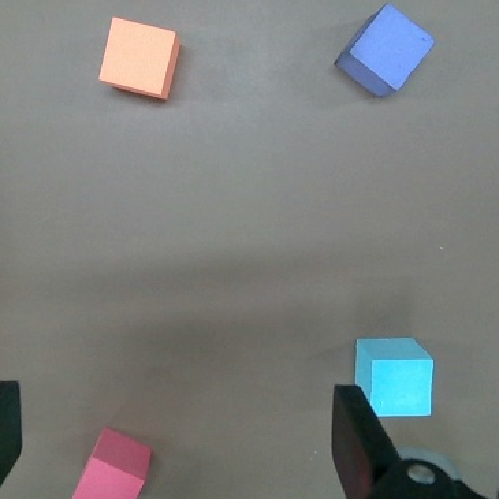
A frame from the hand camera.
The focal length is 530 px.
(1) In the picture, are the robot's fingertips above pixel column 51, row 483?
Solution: yes
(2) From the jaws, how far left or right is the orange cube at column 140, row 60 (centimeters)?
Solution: left by 5.7 centimeters
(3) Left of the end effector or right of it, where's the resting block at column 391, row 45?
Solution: right
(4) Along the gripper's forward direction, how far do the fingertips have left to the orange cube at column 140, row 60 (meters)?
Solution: 0.339 meters
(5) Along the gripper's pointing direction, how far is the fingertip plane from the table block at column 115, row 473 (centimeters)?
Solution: 34.1 centimeters
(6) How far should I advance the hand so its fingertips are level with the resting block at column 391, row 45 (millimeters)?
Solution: 341 millimeters
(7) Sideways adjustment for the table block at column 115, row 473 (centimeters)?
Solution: left by 8.7 centimeters
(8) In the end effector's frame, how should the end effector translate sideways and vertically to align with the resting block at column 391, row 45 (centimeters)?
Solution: right by 17.6 centimeters, then up by 17.2 centimeters
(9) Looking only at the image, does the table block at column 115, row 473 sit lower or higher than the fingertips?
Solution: lower
